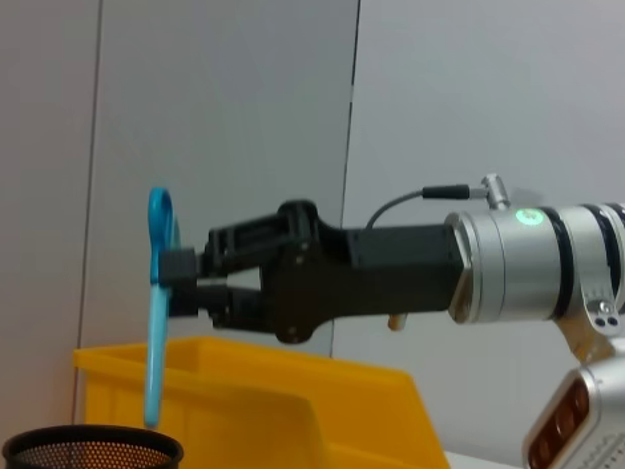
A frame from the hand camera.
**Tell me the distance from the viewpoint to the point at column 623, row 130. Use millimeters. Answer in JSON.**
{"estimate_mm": 806}

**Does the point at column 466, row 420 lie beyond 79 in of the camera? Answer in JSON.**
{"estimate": false}

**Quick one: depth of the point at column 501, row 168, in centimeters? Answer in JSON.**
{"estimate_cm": 85}

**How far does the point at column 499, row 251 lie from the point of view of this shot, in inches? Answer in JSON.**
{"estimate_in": 15}

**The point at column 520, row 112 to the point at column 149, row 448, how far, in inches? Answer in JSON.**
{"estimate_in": 23}

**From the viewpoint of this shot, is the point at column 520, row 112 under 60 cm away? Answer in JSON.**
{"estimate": false}

